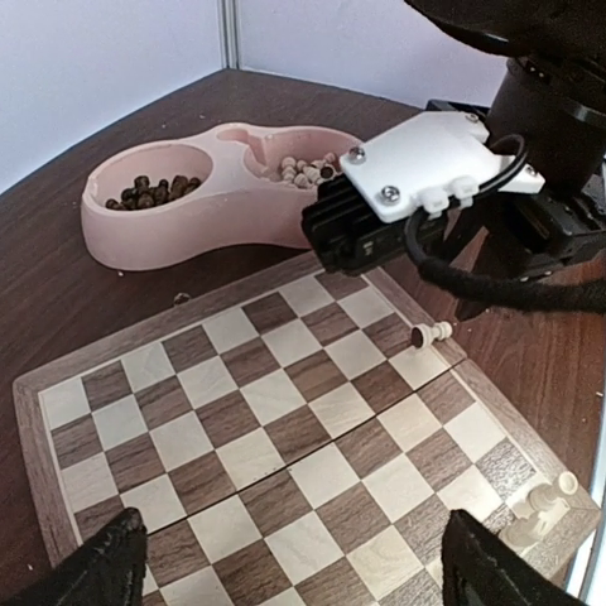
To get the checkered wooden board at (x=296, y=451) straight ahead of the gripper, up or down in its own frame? Down.
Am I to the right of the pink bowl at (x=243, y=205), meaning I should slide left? Yes.
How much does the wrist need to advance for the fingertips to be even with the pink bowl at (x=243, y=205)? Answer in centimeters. 30.1 centimeters.
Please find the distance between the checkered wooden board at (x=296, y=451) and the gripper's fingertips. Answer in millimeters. 139 millimeters.
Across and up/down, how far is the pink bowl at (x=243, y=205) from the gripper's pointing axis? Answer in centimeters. Left: 4.7 centimeters, then up: 2.7 centimeters.
